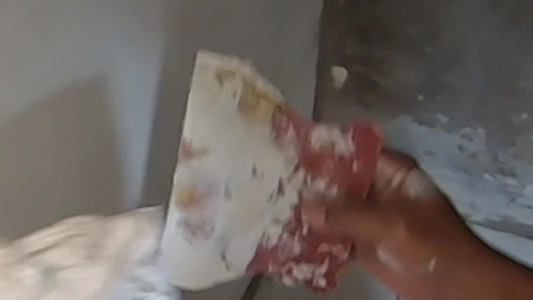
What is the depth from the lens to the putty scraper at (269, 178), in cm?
41.4
